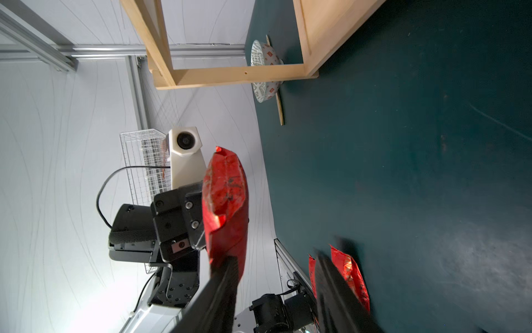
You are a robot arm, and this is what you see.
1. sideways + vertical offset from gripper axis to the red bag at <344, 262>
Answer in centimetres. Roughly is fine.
right 11cm; down 16cm
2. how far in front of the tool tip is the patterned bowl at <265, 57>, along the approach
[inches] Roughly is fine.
13in
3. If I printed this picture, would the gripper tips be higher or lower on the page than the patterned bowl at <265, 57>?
lower
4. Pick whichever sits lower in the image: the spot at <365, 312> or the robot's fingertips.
the spot at <365, 312>
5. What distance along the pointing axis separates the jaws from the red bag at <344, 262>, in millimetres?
123mm
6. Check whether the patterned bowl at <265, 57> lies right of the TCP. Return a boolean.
false
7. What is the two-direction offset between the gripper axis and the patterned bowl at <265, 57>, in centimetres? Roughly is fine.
left 1cm; up 10cm
